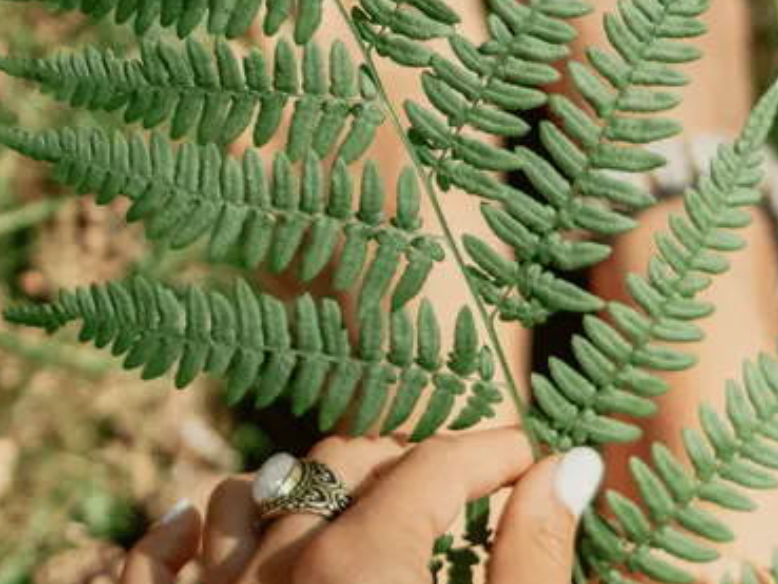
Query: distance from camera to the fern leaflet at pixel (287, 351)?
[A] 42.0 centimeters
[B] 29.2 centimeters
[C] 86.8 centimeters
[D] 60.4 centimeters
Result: A
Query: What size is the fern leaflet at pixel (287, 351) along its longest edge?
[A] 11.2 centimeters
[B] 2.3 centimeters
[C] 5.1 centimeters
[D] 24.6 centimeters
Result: A
